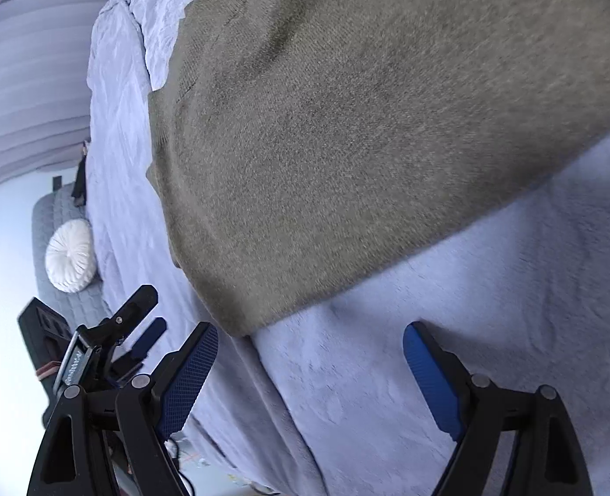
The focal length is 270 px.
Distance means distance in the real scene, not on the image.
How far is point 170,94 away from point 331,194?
0.669 feet

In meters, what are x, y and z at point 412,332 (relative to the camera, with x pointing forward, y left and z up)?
(0.102, -0.045, -0.035)

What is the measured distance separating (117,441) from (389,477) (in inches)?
7.52

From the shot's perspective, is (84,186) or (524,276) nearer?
(524,276)

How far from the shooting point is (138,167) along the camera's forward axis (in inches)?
13.06

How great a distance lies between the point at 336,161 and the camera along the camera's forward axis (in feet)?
0.38

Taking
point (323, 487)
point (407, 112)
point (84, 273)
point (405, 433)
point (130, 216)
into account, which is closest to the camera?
point (407, 112)

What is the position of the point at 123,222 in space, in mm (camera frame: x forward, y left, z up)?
(434, 349, 51)

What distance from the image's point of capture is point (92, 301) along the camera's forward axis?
1.01m

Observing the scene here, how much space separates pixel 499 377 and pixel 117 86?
69.1cm

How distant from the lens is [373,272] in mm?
117

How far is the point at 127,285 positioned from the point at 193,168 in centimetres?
51.8

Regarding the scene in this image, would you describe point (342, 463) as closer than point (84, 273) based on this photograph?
Yes

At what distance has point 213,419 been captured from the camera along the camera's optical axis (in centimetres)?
37.2

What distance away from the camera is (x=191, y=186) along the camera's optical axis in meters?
0.20

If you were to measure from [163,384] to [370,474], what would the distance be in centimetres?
18.1

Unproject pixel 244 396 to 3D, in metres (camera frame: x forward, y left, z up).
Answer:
(0.254, 0.065, -0.159)

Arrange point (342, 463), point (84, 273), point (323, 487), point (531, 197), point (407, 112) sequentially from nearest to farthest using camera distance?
point (531, 197), point (407, 112), point (342, 463), point (323, 487), point (84, 273)

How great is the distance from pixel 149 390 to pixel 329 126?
0.412 ft

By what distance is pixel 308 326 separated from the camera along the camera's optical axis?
0.529ft

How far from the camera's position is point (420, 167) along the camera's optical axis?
0.09m

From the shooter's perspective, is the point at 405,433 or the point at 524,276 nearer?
the point at 524,276

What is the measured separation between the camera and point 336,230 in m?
0.12
